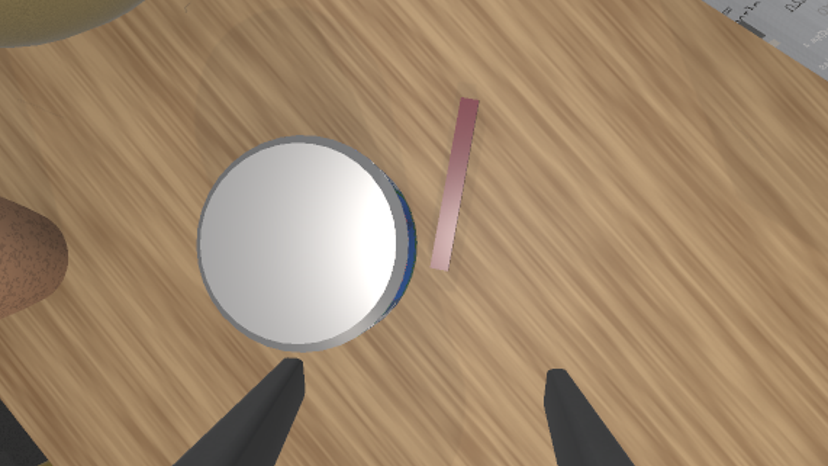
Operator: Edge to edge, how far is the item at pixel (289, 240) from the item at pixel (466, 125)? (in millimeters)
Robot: 7 mm
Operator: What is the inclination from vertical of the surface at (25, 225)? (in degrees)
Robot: 13°
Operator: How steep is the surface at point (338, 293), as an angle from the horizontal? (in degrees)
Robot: 0°
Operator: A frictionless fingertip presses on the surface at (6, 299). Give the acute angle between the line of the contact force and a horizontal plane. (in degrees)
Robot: 11°
